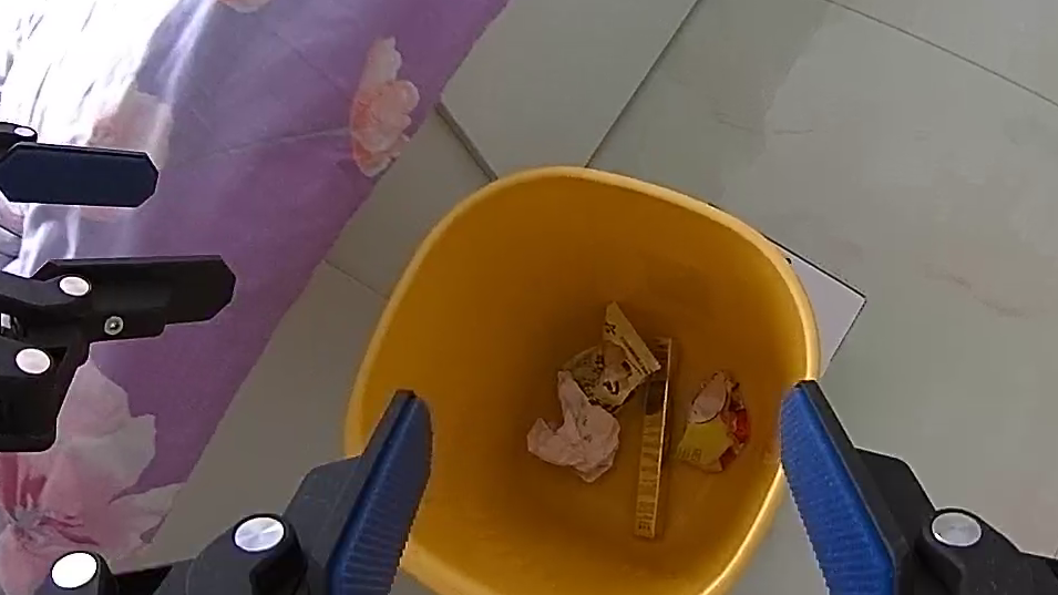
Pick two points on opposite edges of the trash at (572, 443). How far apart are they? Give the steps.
True span ≈ 5.4 cm
Endpoints: (560, 468), (594, 403)
Span in pixels = √((594 - 560)² + (468 - 403)²) = 73 px
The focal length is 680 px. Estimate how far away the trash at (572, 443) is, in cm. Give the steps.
Distance = focal length × true span / span in pixels = 680 × 5.4 / 73 = 50.3 cm
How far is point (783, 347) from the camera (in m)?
0.35
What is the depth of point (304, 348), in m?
0.50
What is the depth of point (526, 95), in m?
0.61
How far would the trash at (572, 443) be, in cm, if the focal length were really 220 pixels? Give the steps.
Distance = focal length × true span / span in pixels = 220 × 5.4 / 73 = 16.3 cm
